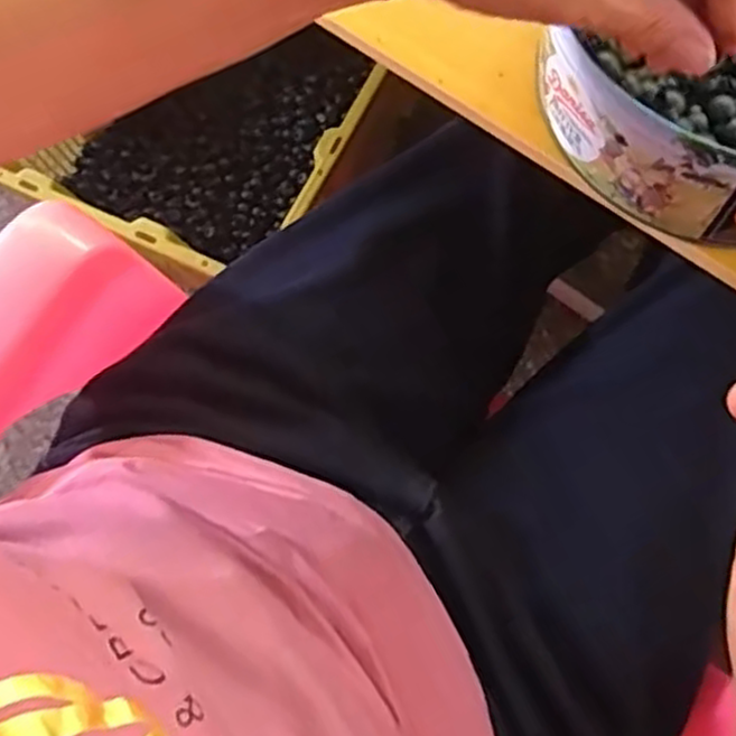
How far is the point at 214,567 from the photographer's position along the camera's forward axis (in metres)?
0.34

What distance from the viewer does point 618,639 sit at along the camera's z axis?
1.425 feet

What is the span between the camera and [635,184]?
0.35 m

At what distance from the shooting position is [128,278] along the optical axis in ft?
1.58

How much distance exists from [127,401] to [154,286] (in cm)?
7.1

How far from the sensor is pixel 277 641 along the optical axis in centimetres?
32.4

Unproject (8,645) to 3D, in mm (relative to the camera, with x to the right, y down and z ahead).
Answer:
(-93, 70, 234)

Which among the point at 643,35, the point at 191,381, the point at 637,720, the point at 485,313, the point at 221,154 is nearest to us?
the point at 643,35

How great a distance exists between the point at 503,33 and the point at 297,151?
0.46 m

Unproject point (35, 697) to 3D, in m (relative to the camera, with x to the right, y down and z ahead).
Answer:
(-0.081, 0.079, 0.223)

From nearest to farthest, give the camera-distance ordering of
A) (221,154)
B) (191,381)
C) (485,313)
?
(191,381), (485,313), (221,154)

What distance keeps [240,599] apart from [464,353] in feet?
0.78

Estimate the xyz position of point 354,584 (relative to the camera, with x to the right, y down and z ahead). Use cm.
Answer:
(-0.5, 9.2, 36.9)

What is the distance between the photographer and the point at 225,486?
15.85 inches

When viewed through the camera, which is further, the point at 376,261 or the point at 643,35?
the point at 376,261

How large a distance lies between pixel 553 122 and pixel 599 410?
0.620ft

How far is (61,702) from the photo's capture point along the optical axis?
226 mm

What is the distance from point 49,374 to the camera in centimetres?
47.4

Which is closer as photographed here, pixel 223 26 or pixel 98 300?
pixel 223 26

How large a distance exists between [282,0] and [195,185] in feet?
1.99

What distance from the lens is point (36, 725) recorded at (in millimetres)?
220

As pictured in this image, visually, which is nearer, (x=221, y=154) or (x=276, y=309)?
(x=276, y=309)

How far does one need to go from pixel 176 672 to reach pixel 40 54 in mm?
215
